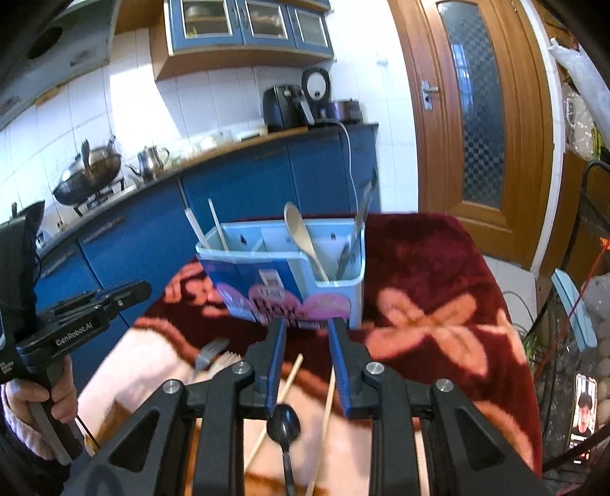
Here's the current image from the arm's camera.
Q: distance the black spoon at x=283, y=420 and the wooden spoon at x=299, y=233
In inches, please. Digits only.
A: 7.3
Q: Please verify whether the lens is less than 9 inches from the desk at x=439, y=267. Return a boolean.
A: False
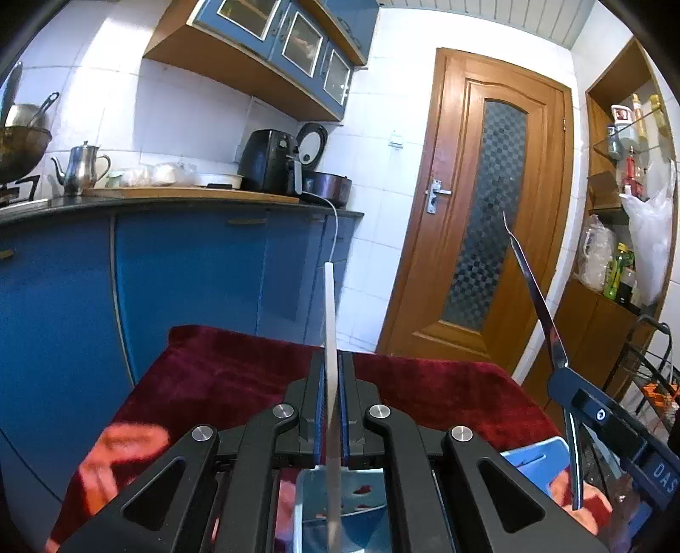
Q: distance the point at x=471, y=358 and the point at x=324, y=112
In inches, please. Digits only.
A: 62.2
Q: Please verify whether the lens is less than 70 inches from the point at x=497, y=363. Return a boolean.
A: True
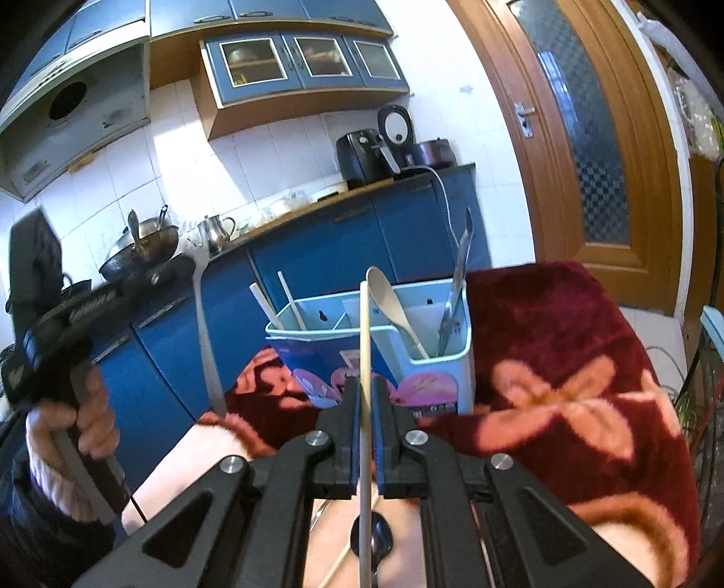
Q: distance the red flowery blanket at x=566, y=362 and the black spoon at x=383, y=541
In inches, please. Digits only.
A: 9.4
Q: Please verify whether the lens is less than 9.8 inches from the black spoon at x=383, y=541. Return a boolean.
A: True
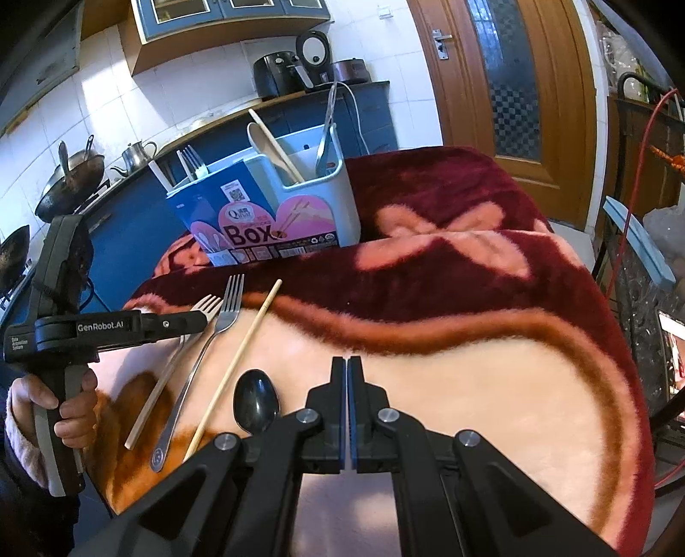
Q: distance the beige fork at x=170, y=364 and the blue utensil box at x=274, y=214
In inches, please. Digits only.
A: 6.5
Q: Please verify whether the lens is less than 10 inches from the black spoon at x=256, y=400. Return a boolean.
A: True
